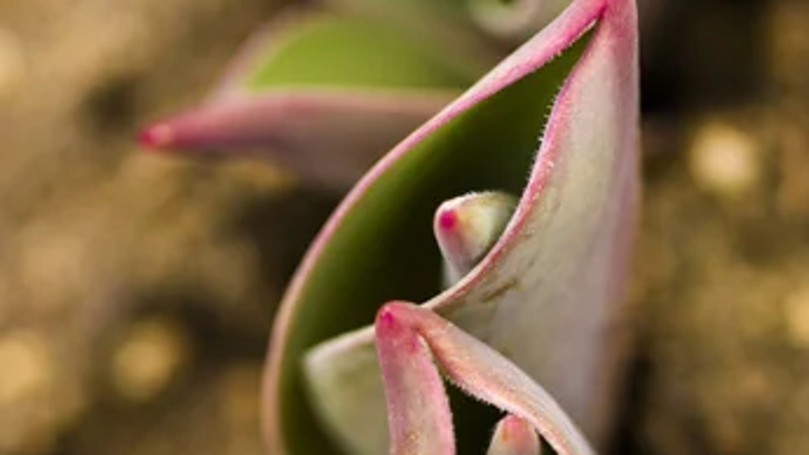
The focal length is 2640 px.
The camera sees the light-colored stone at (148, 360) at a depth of 21 cm.
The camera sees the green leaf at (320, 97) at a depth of 18 cm.
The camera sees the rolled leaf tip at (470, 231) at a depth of 16 cm.
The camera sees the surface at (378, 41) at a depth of 20 cm.
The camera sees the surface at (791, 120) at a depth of 20 cm.
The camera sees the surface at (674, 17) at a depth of 20 cm.
